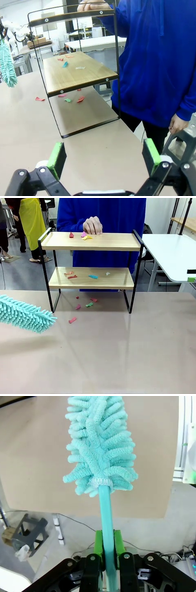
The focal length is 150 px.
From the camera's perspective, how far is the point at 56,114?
0.552m

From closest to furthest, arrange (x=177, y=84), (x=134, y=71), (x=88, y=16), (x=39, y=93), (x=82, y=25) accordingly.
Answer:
(x=88, y=16), (x=177, y=84), (x=134, y=71), (x=39, y=93), (x=82, y=25)

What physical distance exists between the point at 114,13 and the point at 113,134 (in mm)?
342

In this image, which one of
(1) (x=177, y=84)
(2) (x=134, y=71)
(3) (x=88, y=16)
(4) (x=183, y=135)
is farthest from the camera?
(4) (x=183, y=135)

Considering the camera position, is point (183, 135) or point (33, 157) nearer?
point (33, 157)

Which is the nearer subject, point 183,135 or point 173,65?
point 173,65

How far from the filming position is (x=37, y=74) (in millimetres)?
994

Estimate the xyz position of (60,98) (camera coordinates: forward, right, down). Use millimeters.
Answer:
(654, -170, 2)

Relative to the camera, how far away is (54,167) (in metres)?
0.099

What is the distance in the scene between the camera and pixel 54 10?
5.204m

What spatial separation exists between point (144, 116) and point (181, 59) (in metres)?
0.281

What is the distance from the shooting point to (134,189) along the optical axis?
0.274 metres

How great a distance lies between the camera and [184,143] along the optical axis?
1.187 meters

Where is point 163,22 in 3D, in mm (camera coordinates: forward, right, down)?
(360, 190, -220)

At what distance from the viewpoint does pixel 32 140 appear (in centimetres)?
43.6

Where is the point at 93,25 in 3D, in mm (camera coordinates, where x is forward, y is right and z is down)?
(5586, -176, -2983)

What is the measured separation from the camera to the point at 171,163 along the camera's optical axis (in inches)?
3.62

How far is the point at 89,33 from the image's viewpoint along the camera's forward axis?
575.6 centimetres

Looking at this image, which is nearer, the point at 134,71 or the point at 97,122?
the point at 97,122

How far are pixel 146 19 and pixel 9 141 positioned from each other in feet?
2.034

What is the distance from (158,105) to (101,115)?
211 millimetres

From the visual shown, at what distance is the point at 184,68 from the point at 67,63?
1.381 ft

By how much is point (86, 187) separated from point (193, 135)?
92.3 cm
